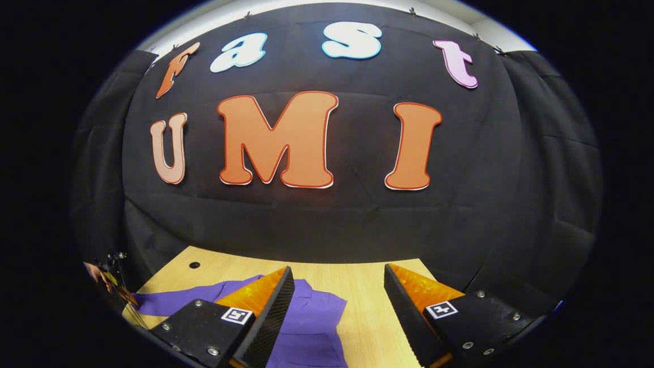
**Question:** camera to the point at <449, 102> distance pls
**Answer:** 44.5 cm.

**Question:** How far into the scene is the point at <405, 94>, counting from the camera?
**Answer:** 44.3 cm.

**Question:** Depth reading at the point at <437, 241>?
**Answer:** 64.0 cm.

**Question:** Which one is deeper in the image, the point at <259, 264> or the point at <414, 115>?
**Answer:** The point at <259, 264>.

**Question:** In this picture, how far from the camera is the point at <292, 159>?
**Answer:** 49.2 cm.

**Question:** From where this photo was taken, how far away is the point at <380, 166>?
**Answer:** 51.7 cm.

